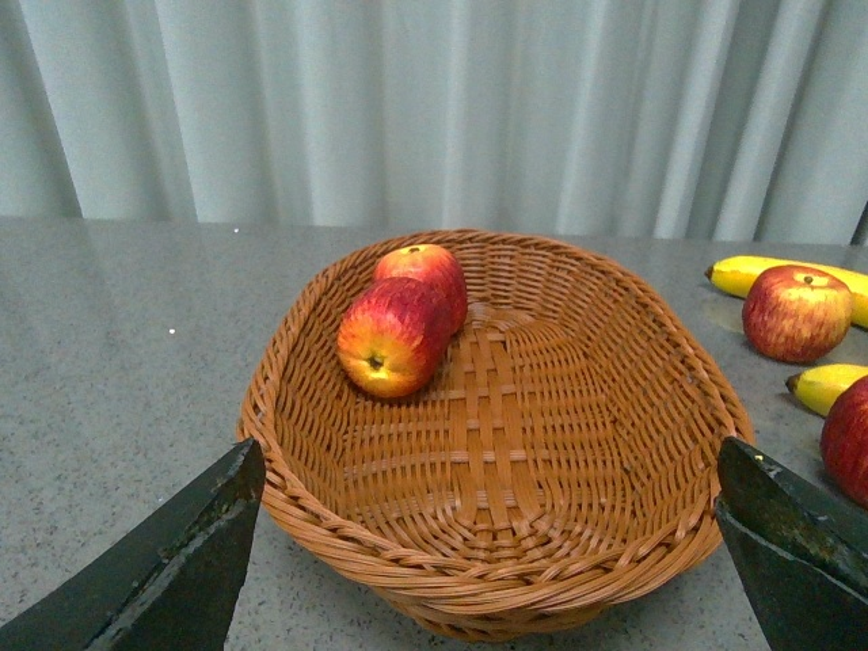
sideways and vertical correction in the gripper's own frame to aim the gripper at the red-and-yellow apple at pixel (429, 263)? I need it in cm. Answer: 1.1 centimetres left, 7.3 centimetres down.
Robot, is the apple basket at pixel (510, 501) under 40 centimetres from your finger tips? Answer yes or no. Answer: Yes.
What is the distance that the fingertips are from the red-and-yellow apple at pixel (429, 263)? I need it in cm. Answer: About 27.3 centimetres.
